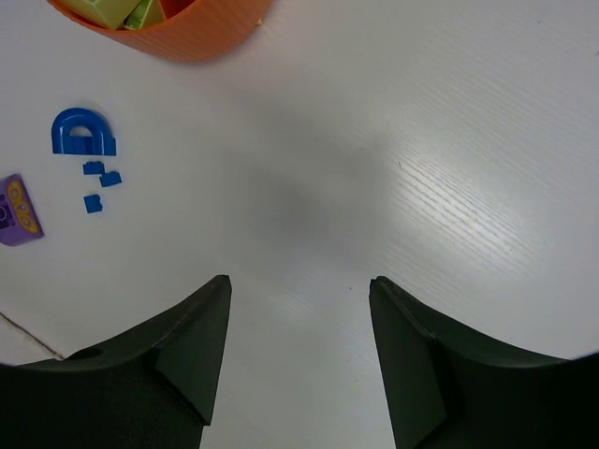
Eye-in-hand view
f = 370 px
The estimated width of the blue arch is 49 millimeters.
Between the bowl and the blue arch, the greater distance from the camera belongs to the blue arch.
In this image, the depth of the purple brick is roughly 332 millimeters.
